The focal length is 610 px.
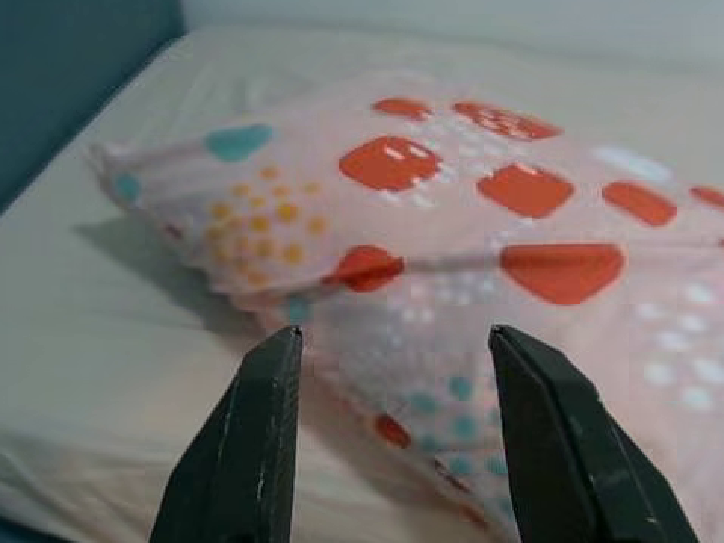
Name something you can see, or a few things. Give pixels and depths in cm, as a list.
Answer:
- pillow [490, 233]: 39.5 cm

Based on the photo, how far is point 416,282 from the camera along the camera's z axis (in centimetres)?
38.4

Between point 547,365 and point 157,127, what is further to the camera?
point 157,127

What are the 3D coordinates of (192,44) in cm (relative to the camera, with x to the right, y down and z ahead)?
(-28.7, -38.5, 102.3)

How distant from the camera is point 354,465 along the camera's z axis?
453 mm

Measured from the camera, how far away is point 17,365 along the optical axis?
1.739 feet

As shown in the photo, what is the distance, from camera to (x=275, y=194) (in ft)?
1.51

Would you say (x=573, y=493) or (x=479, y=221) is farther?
(x=479, y=221)

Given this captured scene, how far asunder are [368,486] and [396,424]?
0.293ft

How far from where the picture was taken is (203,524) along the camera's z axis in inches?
2.64

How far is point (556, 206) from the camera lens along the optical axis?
40.9cm

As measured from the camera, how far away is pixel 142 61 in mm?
986

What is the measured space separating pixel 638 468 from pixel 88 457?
0.49 m

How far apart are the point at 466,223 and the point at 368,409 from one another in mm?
137

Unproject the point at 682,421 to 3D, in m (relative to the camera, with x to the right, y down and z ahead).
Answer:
(0.158, 0.074, 0.306)

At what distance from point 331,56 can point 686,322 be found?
0.77m

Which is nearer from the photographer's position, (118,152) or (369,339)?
(369,339)

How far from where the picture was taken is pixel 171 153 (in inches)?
20.82
